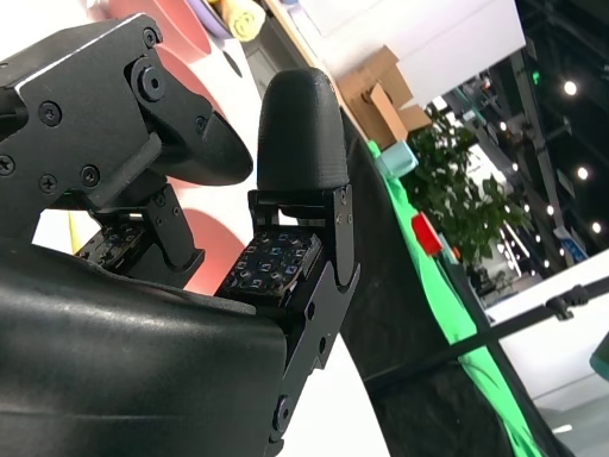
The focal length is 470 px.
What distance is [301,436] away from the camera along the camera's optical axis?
0.367 meters

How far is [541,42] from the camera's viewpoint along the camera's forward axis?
4.445 metres

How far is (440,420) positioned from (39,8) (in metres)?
0.812

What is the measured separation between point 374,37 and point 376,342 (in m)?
1.853

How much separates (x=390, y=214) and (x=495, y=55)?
1.949 m

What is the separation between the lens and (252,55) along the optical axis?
201.1 cm

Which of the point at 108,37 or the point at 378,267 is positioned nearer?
the point at 108,37

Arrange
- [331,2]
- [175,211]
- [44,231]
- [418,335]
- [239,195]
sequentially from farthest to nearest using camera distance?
1. [331,2]
2. [418,335]
3. [239,195]
4. [44,231]
5. [175,211]

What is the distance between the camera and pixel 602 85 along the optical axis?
13.402 feet

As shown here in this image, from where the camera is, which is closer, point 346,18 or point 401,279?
point 401,279

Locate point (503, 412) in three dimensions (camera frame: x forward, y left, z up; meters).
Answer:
(0.837, -0.353, -0.326)

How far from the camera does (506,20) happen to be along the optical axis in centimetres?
243.1

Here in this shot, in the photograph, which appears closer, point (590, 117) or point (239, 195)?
point (239, 195)

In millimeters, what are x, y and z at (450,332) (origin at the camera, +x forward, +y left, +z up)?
(906, -279, -200)

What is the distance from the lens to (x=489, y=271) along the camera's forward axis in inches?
185.59

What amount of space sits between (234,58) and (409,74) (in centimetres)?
188.5

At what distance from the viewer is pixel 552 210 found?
15.942 ft

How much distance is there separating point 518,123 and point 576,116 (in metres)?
0.509

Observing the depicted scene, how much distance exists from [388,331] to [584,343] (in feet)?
4.021

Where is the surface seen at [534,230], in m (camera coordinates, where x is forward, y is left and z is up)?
(5.055, -2.468, -0.019)

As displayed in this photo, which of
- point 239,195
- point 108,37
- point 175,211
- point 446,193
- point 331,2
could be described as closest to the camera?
point 108,37

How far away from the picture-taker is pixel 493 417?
78.8 centimetres

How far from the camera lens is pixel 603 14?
369.0 cm
